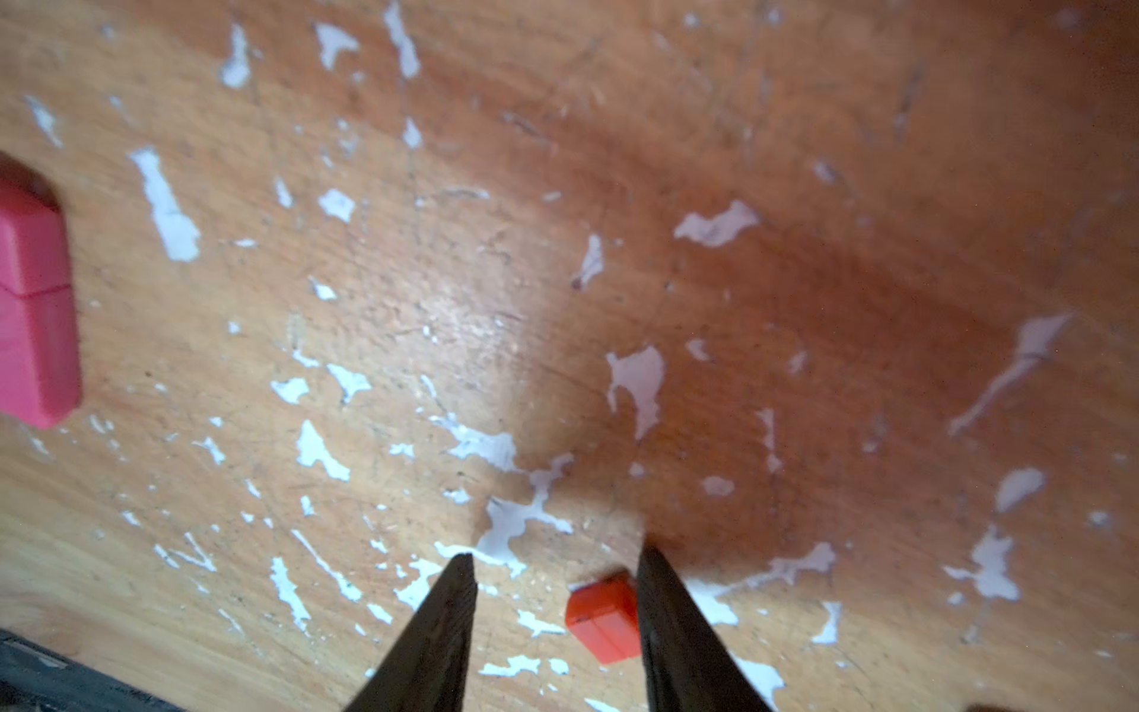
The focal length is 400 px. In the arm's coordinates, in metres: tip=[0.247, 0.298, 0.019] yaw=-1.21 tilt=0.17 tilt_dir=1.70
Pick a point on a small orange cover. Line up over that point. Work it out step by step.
Small orange cover: at (603, 616)
Where the gripper would land: (563, 557)
Gap right in the picture ≈ 0.010 m
Gap up in the picture ≈ -0.009 m
Picture right, in the arm's axes = (cos(yaw), sin(yaw)) = (cos(-1.21), sin(-1.21)) = (0.353, -0.936)
Picture up, in the arm's axes = (-sin(yaw), cos(yaw)) = (0.936, 0.353)
Move = gap right × picture right + gap up × picture up = 0.010 × (0.353, -0.936) + (-0.009) × (0.936, 0.353) = (-0.005, -0.013) m
Target = tip + move = (0.247, 0.298) + (-0.005, -0.013) = (0.242, 0.285) m
Distance to move = √((-0.005)² + (-0.013)²) = 0.014 m
Already lined up (within 0.02 m)? 0.014 < 0.02, so yes
